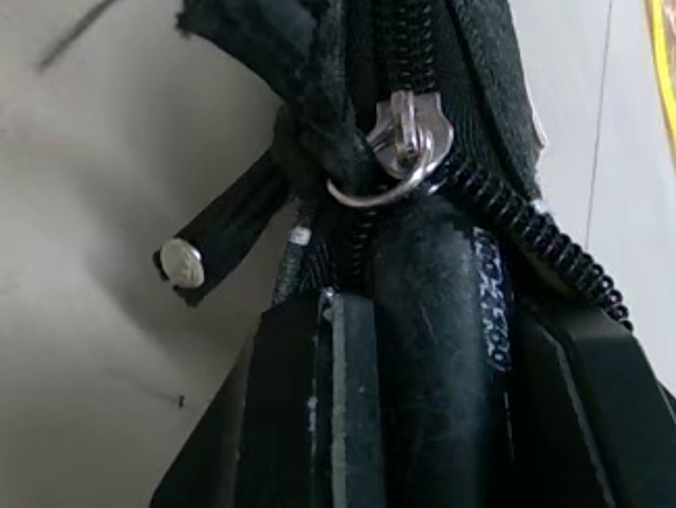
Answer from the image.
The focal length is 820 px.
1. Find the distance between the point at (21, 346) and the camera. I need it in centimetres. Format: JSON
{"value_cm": 11.8}
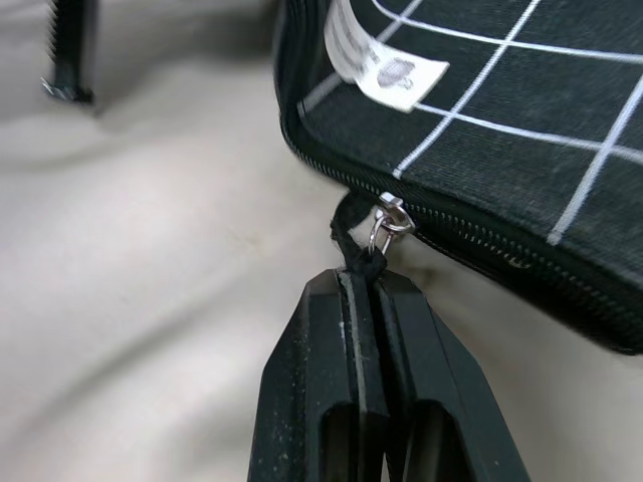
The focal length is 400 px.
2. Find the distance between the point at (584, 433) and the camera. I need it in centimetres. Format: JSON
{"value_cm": 7.9}
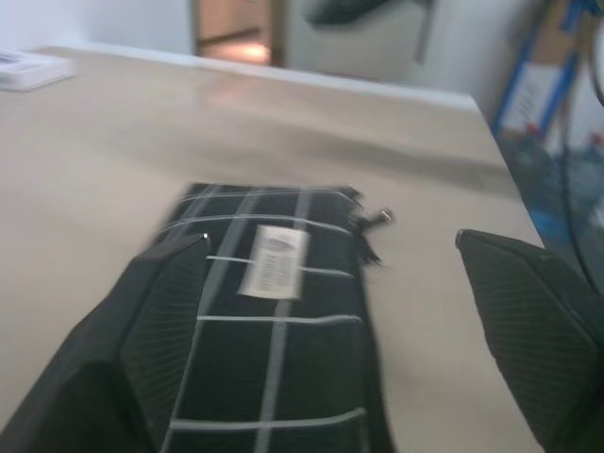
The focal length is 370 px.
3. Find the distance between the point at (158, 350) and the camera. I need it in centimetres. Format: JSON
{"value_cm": 6.7}
